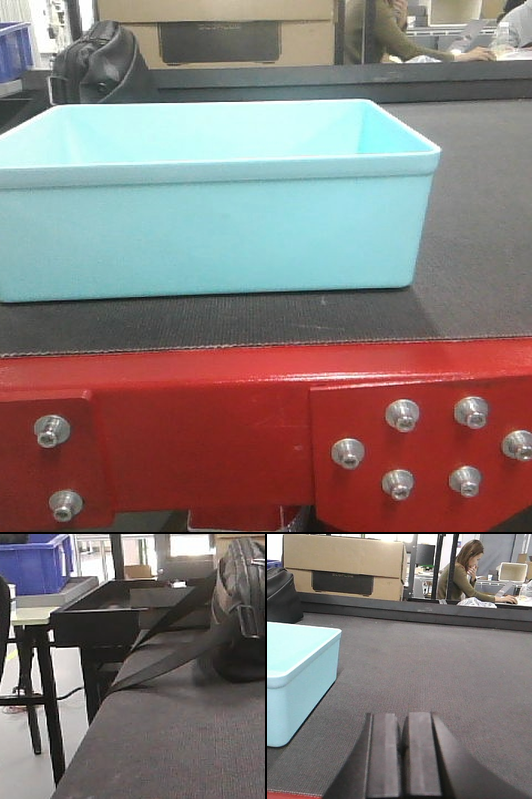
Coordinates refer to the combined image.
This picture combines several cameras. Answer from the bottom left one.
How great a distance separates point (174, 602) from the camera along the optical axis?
1092 millimetres

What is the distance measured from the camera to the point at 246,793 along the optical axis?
1.537 feet

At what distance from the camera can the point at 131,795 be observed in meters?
0.494

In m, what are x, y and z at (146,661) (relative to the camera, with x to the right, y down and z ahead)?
(0.022, -0.007, 0.904)

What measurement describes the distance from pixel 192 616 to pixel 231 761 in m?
0.596

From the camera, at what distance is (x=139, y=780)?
520 millimetres

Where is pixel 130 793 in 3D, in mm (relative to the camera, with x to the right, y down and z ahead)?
(-2, 112, 497)

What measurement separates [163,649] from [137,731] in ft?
1.098

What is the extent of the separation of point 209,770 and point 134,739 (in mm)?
122

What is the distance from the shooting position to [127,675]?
33.17 inches

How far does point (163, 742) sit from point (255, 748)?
0.330 feet

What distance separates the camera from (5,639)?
1.213 m

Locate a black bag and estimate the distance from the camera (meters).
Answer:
(253, 613), 0.748 meters

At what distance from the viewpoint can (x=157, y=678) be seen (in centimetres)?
83.4

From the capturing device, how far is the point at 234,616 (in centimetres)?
75.5
